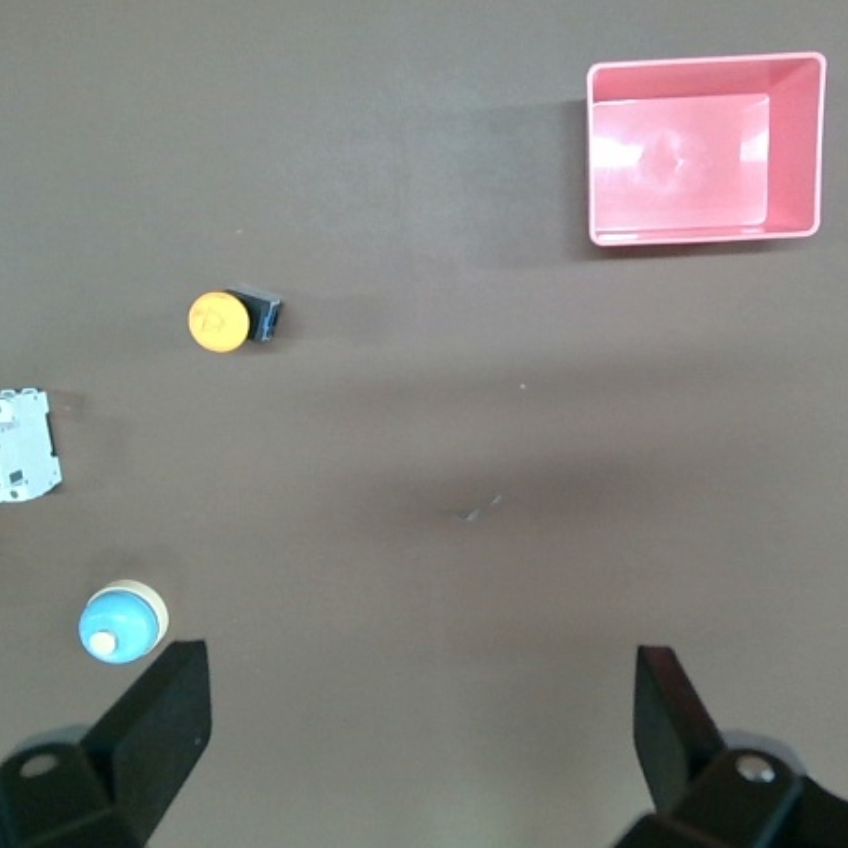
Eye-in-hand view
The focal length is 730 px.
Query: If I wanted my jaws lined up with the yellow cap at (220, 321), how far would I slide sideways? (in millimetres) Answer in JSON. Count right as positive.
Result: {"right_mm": -152}
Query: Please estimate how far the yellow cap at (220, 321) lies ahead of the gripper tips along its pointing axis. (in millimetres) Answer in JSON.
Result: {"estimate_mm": 314}
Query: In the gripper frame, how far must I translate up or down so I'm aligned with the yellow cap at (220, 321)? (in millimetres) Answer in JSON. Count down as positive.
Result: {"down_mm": -75}
